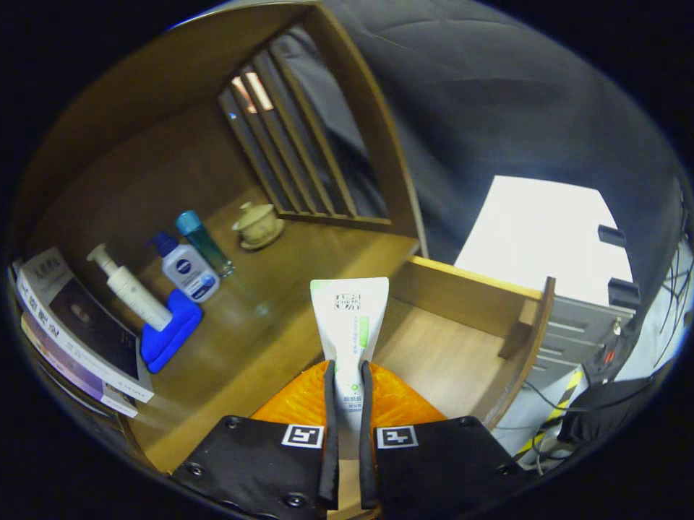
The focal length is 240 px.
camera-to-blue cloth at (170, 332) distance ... 240mm
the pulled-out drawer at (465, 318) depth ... 255mm
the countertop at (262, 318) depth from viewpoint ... 245mm
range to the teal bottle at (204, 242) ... 323mm
